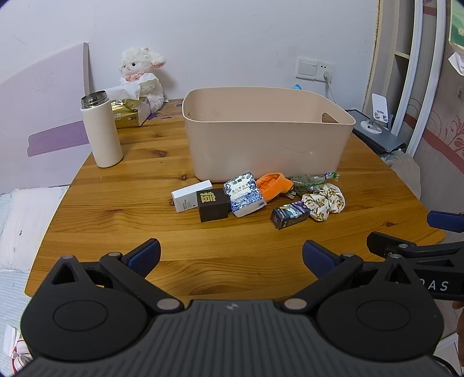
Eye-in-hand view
- the orange cloth at 271,185 depth estimate: 324 mm.
- the small dark printed box at 213,202 width: 42 mm.
- depth of the small dark printed box at 213,202: 284 mm.
